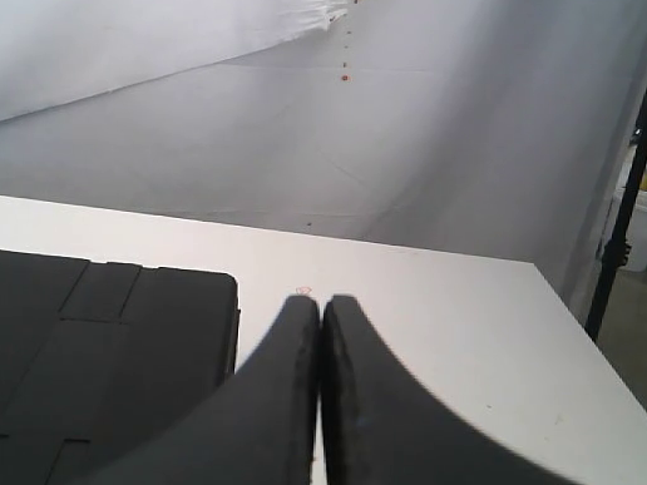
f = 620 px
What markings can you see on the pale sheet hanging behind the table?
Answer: a few small reddish spots
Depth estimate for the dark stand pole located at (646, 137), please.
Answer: about 96.2 centimetres
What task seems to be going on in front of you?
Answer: No task is clearly under way; the gripper is just held over a mostly bare white table.
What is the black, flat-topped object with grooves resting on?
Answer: the white table
